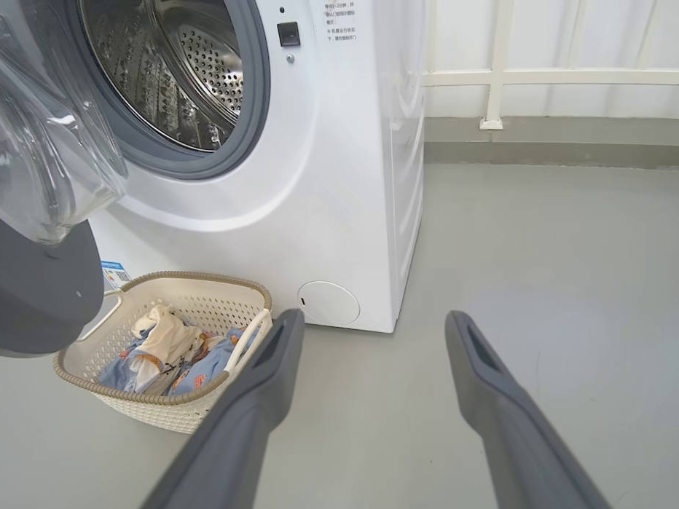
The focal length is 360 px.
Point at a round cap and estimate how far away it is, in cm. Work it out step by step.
Pixel: (328, 303)
Opposite edges: (299, 300), (360, 307)
Apparent size = √((360 - 299)² + (307 - 300)²) = 61 px
Real size ≈ 10.1 cm
Distance from the camera = focal length · real size / apparent size = 360 · 10.1 / 61 = 59.6 cm
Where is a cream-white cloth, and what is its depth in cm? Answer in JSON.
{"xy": [167, 338], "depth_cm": 53.1}
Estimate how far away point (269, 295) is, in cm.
53.8
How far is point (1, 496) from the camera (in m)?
0.456
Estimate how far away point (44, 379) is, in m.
0.609
